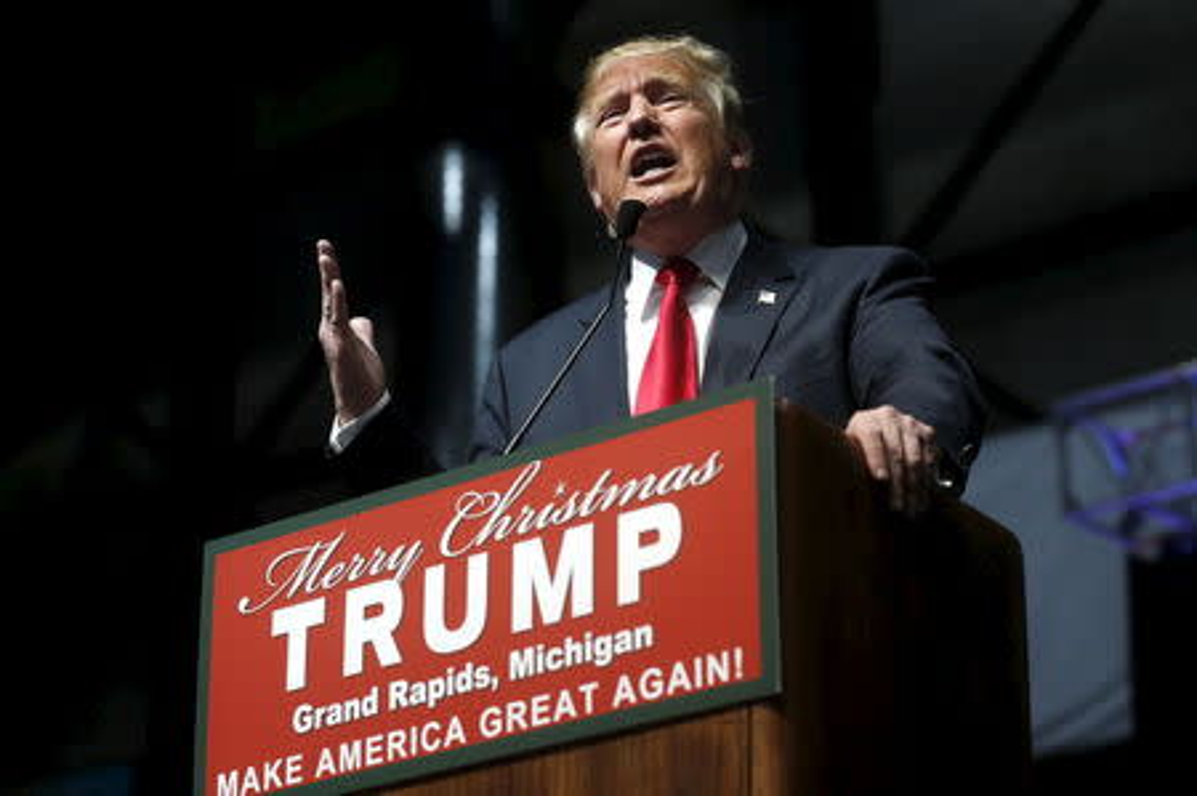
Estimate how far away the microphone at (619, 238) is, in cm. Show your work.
Edge pixels: (634, 199), (514, 451)
True size across the view ≈ 27.1 cm
Size in the image = sqrt((634 - 514)^2 + (451 - 199)^2) = 279 px
Focal length ≈ 4510 px
Distance from the camera = focal length * true size / size in the image = 4510 * 27.1 / 279 = 438.1 cm
